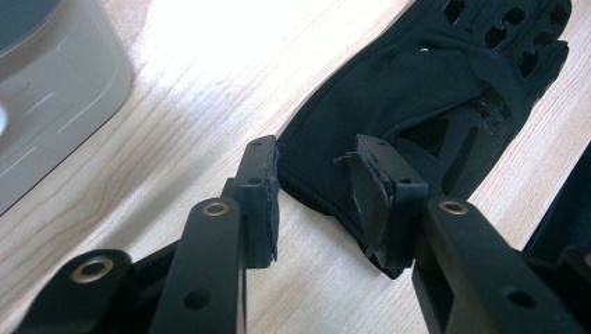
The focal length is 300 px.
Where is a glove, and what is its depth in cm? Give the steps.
Pixel: (438, 89)
Endpoints: (374, 43), (494, 163)
Size in pixels = √((494 − 374)² + (163 − 43)²) = 170 px
Physical size ≈ 9.5 cm
Distance from the camera = focal length × physical size ÷ size in pixels = 300 × 9.5 ÷ 170 = 16.8 cm
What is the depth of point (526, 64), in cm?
17.8
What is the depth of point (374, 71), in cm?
16.4
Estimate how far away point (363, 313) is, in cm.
15.3
